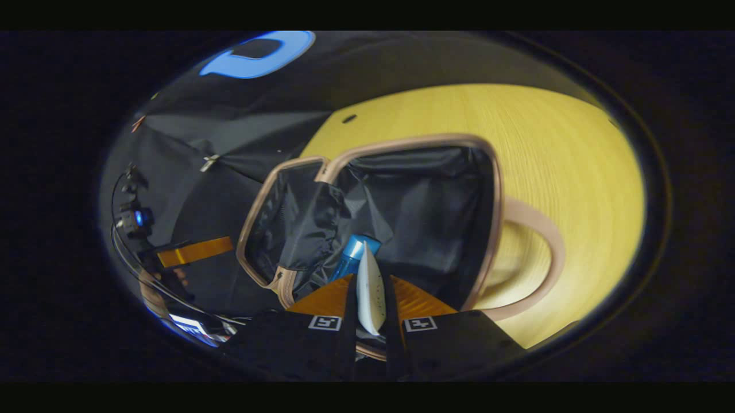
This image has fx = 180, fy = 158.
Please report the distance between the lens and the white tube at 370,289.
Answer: 10.5 cm
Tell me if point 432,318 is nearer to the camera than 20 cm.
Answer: yes
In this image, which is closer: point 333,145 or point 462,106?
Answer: point 462,106
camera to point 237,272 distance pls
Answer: 70.5 cm
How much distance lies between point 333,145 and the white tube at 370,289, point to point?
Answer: 41.5 cm
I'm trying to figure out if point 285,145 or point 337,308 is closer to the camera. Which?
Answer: point 337,308
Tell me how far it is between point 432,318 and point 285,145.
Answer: 61.6 cm
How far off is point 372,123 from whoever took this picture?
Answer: 35.6 cm
